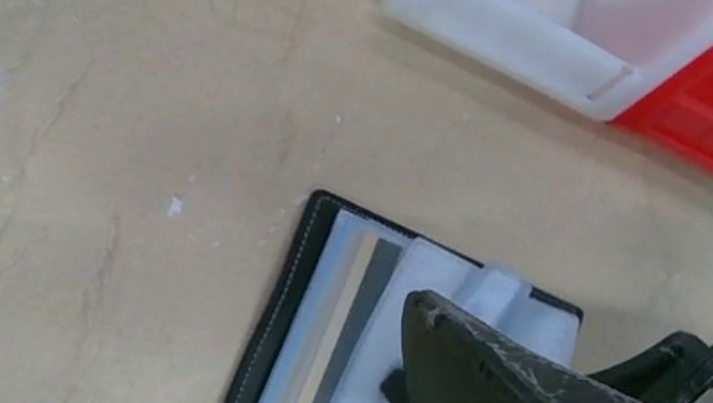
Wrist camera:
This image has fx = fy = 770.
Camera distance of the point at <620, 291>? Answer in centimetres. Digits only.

41.3

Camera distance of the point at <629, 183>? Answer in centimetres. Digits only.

40.9

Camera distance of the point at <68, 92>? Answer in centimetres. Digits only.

27.0

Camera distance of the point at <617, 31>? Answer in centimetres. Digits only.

35.4

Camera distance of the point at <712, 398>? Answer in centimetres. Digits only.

25.1

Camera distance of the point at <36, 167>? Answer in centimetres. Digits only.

26.7

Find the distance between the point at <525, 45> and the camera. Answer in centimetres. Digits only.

32.0

